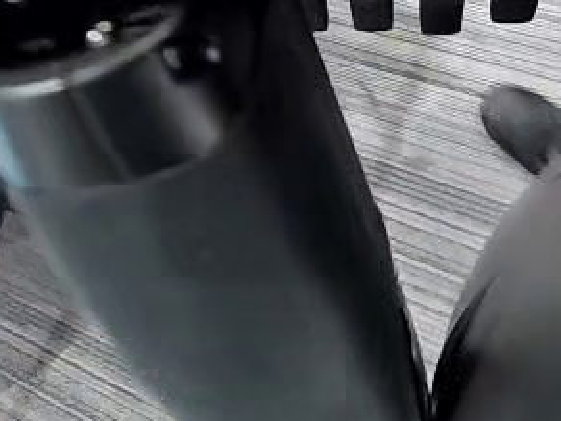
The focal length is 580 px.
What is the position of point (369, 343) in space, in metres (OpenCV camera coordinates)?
(0.011, 0.016, 0.072)

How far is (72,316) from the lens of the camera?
83.9cm

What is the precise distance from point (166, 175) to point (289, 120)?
0.01 metres

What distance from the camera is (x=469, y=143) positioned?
603 mm

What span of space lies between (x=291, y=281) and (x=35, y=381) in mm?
877

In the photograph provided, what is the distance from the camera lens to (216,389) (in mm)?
70

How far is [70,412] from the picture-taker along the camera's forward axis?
82.9 centimetres

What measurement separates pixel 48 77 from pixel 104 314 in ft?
0.09

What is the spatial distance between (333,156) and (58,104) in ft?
0.09

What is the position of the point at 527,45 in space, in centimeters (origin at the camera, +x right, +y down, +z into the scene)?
(26.5, -17.9, 57.7)

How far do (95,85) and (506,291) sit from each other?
89mm

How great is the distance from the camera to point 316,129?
0.06 meters

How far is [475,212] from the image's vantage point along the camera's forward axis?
59.7 centimetres

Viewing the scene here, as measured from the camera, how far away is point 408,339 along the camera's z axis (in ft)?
0.27

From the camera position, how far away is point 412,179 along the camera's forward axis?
0.63 meters

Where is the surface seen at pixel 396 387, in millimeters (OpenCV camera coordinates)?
(16, 24, 79)

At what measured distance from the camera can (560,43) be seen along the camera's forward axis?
56.1 centimetres
